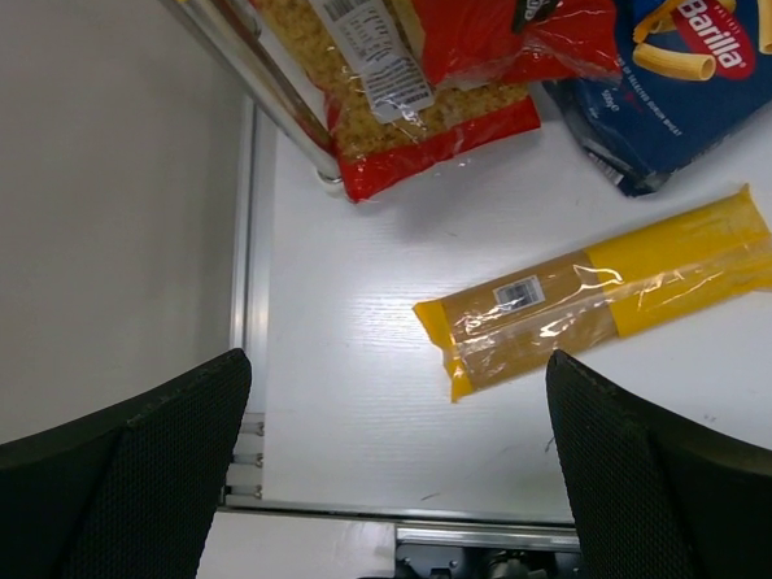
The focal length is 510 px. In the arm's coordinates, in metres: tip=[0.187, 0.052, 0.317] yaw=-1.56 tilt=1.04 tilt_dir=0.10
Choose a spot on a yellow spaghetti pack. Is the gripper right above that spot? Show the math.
Yellow spaghetti pack: pixel (497, 330)
Spot straight below the gripper: (464, 370)
Offset right in the image ≈ 0.028 m
Offset up in the image ≈ 0.034 m
Image right, in the arm's axes = (cos(yaw), sin(yaw)) = (cos(-1.56), sin(-1.56)) = (0.011, -1.000)
Image up, in the arm's axes = (-sin(yaw), cos(yaw)) = (1.000, 0.011)
Move = offset right × image right + offset up × image up = 0.028 × (0.011, -1.000) + 0.034 × (1.000, 0.011) = (0.034, -0.028) m
Goal = tip + move = (0.187, 0.052) + (0.034, -0.028) = (0.221, 0.024) m
Length of the move = √(0.034² + (-0.028)²) = 0.044 m
Lined up (within 0.02 m)? 0.044 ≥ 0.02, so no
